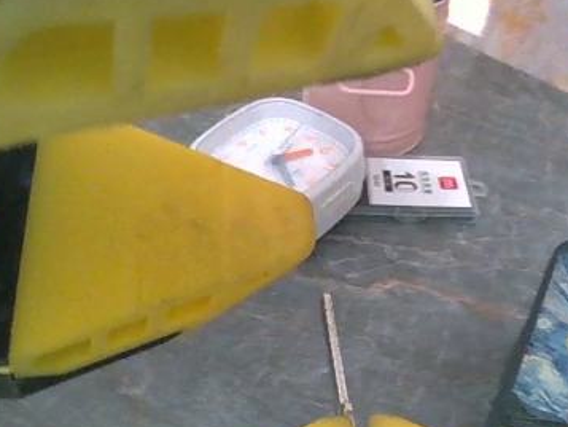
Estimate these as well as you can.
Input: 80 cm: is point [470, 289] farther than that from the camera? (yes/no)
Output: No
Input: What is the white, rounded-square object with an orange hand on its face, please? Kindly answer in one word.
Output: Clock
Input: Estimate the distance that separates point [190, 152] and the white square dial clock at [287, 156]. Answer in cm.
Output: 24
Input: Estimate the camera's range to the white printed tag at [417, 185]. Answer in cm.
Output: 40
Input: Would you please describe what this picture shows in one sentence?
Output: Yellow gripper parts reach over a grey, stone-like surface holding a white alarm clock, a pink container, a badge in a clear holder and a thin pale strip, with a dark item patterned in blue at the right edge.
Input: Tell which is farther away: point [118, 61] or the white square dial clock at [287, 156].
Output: white square dial clock at [287, 156]
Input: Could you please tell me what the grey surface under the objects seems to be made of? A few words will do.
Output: Veined grey stone
